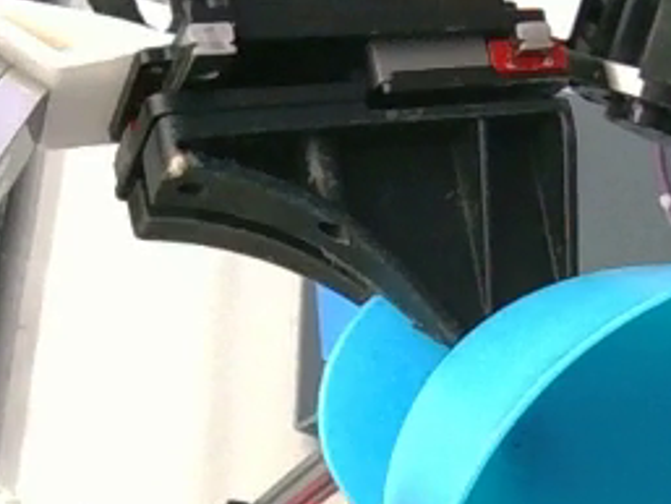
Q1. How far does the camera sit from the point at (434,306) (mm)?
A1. 270 mm

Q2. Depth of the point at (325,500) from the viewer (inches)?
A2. 38.7 in

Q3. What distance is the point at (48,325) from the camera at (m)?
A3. 2.378 m

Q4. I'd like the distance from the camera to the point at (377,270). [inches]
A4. 10.6 in

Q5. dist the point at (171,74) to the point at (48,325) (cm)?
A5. 220.1 cm

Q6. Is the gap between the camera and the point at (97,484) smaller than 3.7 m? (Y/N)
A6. Y

